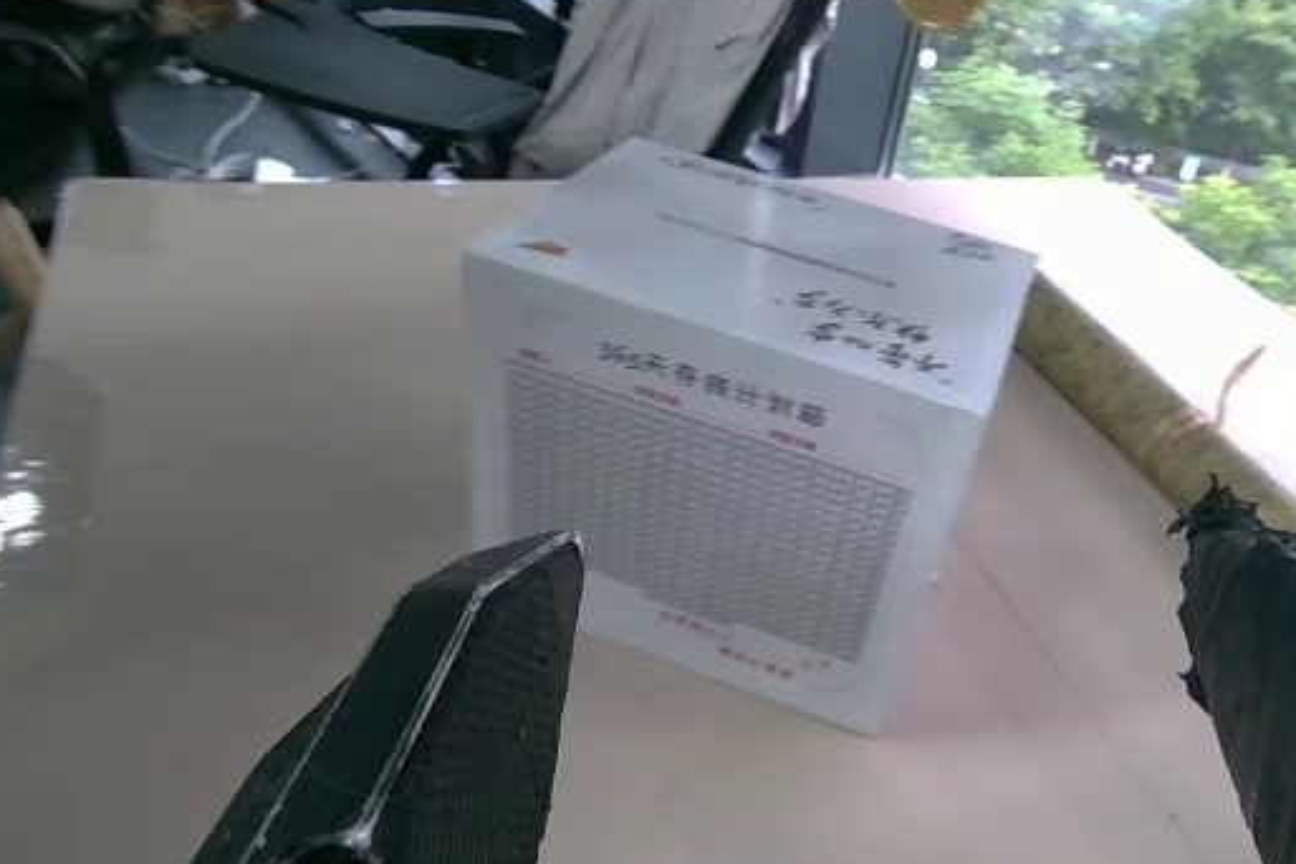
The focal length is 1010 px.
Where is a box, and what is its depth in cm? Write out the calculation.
Pixel: (736, 365)
Edge pixels: (474, 341), (958, 497)
Apparent span = √((958 - 474)² + (497 - 341)²) = 509 px
Actual span ≈ 15.8 cm
Depth = focal length · actual span / apparent span = 1010 · 15.8 / 509 = 31.4 cm
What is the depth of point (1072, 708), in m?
0.379
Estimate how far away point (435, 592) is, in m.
0.076
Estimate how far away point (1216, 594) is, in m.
0.095
